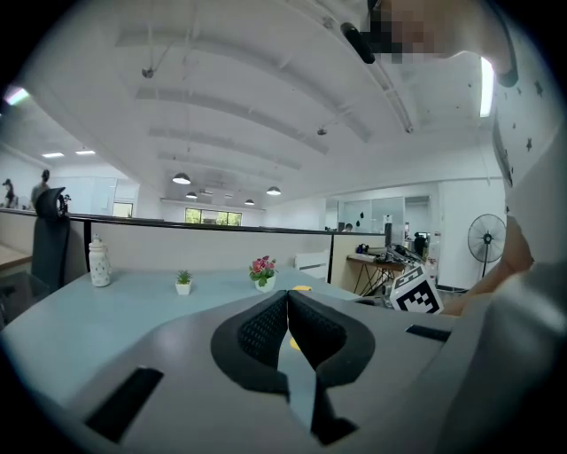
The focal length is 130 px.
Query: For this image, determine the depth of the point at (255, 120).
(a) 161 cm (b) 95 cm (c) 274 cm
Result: (c)
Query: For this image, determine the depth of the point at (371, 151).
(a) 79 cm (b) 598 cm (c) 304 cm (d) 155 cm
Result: (c)
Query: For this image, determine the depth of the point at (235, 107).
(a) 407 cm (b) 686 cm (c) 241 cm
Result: (c)
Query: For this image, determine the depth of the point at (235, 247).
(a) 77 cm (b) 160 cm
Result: (a)
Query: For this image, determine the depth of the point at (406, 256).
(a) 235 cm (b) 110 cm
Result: (b)
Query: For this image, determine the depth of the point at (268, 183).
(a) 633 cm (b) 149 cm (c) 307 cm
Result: (a)
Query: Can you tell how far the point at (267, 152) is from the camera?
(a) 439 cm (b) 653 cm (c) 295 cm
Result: (a)
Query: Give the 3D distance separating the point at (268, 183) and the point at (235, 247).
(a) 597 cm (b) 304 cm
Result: (a)
